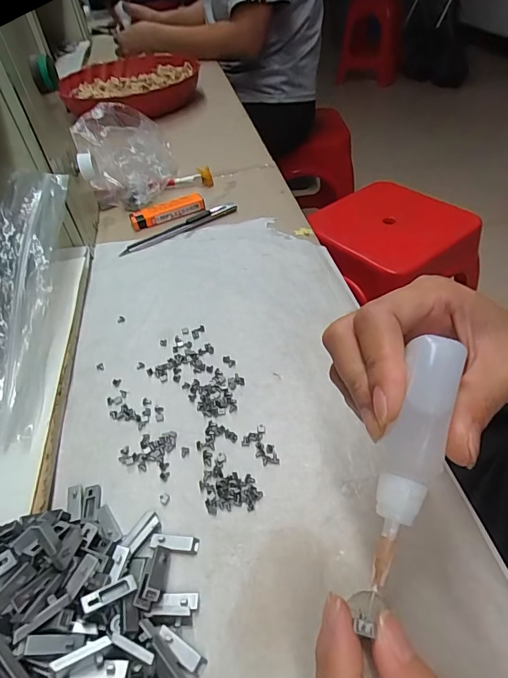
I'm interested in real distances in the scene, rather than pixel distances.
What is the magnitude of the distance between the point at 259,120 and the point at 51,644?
113.0cm

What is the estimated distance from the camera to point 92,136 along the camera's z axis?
1.556 feet

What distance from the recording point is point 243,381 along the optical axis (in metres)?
0.297

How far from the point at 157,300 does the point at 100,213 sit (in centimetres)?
18.7

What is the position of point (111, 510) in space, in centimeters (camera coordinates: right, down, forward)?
(-8.0, 9.7, 24.1)

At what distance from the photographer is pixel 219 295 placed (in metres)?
0.368

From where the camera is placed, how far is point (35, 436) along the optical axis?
0.253m

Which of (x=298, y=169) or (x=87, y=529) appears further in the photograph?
(x=298, y=169)

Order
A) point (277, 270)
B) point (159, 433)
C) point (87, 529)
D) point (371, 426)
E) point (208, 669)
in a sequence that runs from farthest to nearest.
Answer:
point (277, 270) → point (159, 433) → point (87, 529) → point (208, 669) → point (371, 426)

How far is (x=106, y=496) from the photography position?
24.7 centimetres

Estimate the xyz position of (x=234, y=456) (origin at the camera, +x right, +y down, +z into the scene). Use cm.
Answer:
(-1.2, 7.1, 25.7)

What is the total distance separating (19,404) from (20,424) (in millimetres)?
13

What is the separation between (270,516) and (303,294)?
18.5cm

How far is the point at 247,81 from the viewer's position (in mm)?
1028

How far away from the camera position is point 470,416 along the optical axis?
149 millimetres

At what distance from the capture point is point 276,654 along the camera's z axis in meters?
0.187

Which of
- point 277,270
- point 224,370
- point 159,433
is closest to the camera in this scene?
point 159,433

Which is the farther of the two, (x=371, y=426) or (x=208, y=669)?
(x=208, y=669)

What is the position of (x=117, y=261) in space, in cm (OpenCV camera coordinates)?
(-13.3, -7.6, 41.5)

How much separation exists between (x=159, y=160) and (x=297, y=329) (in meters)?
0.314

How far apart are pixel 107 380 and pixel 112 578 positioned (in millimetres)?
138

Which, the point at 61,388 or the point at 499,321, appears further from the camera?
the point at 61,388

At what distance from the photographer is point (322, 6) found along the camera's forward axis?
1.017m
